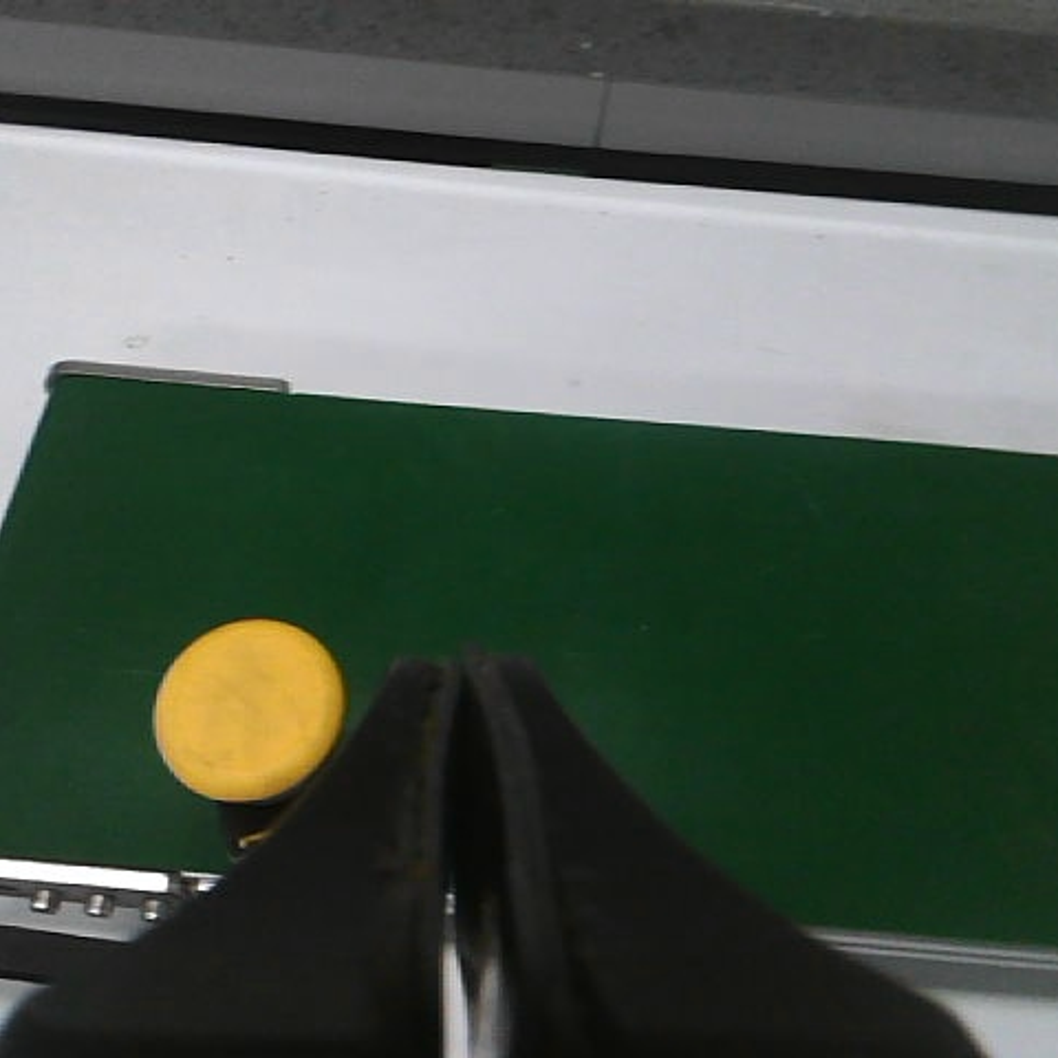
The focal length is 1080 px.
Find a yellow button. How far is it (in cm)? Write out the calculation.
Location: (250, 708)
Edges: (177, 779), (334, 657)
Size in pixels = sqrt((334 - 177)**2 + (779 - 657)**2) = 199 px
Physical size ~ 4.1 cm
Depth = focal length * physical size / size in pixels = 1080 * 4.1 / 199 = 22.3 cm
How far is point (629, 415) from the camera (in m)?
0.426
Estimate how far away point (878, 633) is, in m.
0.308
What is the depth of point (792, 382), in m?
0.436
